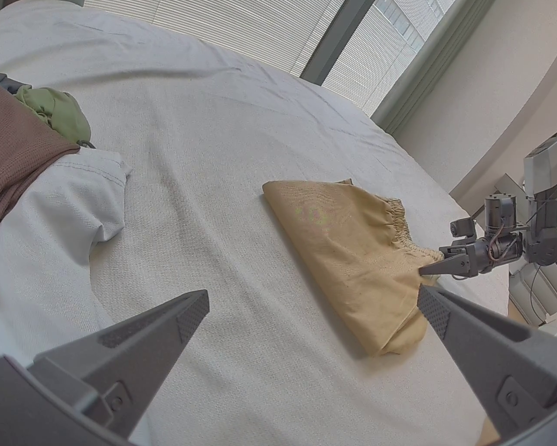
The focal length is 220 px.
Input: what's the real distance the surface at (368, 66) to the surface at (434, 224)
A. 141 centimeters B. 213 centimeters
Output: A
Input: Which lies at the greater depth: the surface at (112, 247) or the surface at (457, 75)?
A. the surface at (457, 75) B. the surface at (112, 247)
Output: A
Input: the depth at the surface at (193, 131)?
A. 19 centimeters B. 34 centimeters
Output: B
